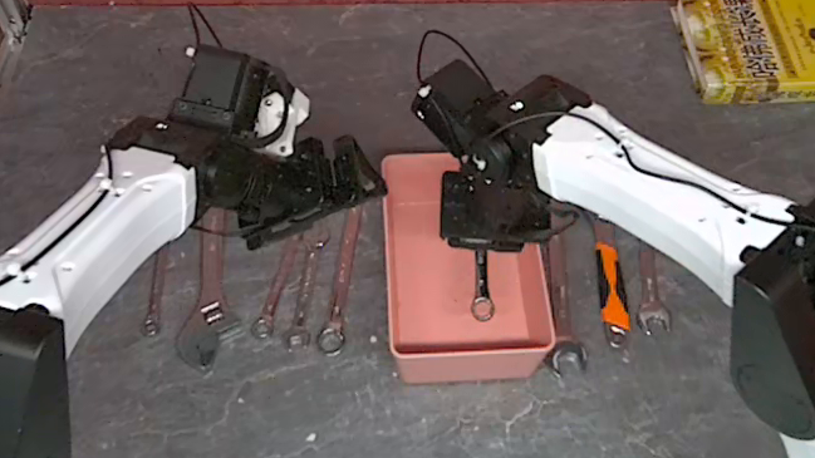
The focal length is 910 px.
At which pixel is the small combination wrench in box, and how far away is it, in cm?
(152, 326), 94.3 cm
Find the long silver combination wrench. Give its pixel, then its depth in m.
(566, 348), 0.928 m
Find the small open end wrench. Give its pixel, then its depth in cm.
(298, 335), 93.5 cm
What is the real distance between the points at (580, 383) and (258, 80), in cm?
45.1
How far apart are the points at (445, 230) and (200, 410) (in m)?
0.31
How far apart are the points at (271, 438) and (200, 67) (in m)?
0.38
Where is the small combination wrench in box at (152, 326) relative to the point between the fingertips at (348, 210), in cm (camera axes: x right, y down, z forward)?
-20.7, 12.8, 5.2
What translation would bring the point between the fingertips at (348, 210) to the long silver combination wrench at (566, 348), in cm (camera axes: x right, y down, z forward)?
22.1, 14.5, 3.6
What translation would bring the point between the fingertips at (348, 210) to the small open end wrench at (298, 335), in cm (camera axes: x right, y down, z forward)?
-5.5, 13.5, 4.3
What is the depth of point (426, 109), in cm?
77.6
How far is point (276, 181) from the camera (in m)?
0.78
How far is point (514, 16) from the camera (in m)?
1.23
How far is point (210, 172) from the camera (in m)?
0.66
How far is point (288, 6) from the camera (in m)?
1.25
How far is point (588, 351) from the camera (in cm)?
92.9
